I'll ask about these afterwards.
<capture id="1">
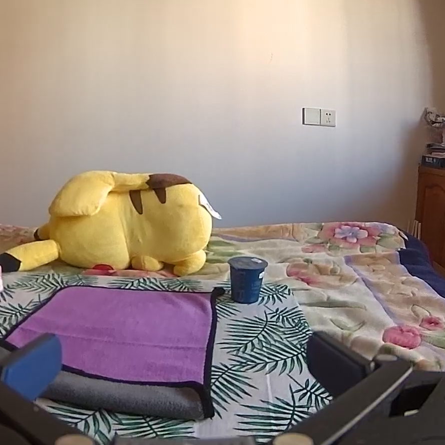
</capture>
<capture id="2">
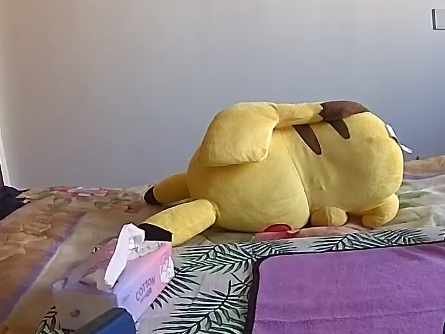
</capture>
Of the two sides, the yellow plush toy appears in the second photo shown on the right.
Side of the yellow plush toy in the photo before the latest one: left.
